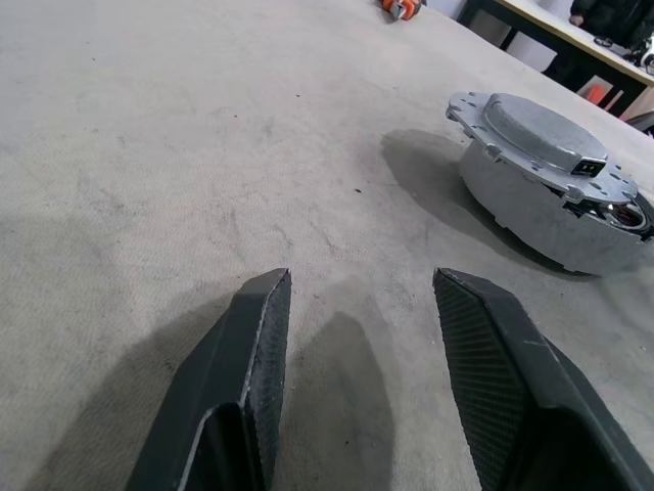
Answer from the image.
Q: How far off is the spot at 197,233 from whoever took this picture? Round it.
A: 11 cm
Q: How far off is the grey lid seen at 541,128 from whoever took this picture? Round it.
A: 17 cm
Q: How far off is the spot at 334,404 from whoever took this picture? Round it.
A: 9 cm
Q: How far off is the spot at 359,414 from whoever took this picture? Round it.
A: 9 cm
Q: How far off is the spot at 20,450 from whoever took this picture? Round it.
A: 7 cm
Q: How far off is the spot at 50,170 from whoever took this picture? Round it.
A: 11 cm
